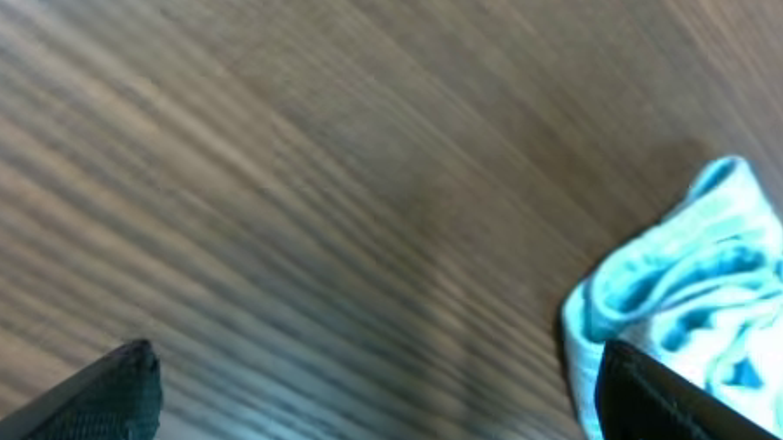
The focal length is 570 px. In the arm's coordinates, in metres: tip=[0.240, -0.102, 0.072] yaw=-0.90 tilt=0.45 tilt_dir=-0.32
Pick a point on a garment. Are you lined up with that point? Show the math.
Garment: at (686, 294)
Going straight down, the gripper lands at: (276, 221)
Error right in the image ~ 0.144 m
Error up in the image ~ -0.037 m
Image right, in the arm's axes = (cos(yaw), sin(yaw)) = (cos(-0.90), sin(-0.90)) = (0.622, -0.783)
Image up, in the arm's axes = (-sin(yaw), cos(yaw)) = (0.783, 0.622)
Move = error right * image right + error up * image up = 0.144 * (0.622, -0.783) + (-0.037) * (0.783, 0.622) = (0.061, -0.136) m
New position = tip + move = (0.240, -0.102) + (0.061, -0.136) = (0.301, -0.238) m
Length of the move = sqrt(0.061**2 + (-0.136)**2) = 0.149 m
Lined up (within 0.02 m)? 0.149 >= 0.02, so no
